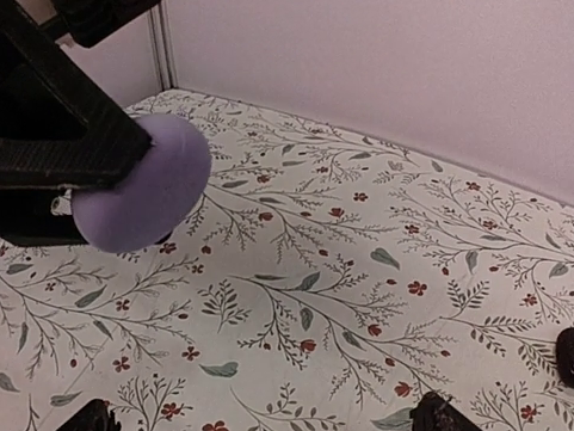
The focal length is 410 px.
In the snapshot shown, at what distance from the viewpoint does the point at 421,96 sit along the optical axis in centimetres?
51.4

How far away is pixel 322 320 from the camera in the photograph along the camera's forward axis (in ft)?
1.020

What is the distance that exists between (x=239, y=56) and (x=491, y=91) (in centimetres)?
42.5

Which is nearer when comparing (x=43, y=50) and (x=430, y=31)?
(x=43, y=50)

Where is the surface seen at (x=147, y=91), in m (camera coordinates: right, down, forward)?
(-0.295, -0.266, 0.804)

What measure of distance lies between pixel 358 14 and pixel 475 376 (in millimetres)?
463

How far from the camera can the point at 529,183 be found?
47.2cm

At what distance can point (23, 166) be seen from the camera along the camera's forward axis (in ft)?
0.282

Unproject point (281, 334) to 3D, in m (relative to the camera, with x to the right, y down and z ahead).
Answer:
(-0.004, 0.090, 0.300)

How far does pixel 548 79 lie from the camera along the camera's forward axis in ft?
1.295

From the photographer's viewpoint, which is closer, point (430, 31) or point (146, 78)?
point (430, 31)

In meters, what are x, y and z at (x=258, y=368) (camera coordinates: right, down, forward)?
(-0.019, 0.109, 0.277)

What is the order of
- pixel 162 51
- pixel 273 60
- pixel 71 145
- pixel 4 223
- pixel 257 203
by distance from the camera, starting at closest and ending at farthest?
pixel 71 145, pixel 4 223, pixel 257 203, pixel 273 60, pixel 162 51

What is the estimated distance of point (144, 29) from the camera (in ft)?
2.433

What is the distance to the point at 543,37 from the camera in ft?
1.227

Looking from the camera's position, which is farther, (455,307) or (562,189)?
(562,189)

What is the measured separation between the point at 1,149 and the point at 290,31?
574 mm

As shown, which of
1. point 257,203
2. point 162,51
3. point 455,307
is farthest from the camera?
point 162,51

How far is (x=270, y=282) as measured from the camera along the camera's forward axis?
34.6 centimetres

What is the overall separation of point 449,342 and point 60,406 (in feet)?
0.967

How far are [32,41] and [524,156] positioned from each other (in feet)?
1.734

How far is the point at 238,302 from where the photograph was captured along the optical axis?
0.327 meters

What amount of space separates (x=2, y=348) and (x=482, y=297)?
1.367ft
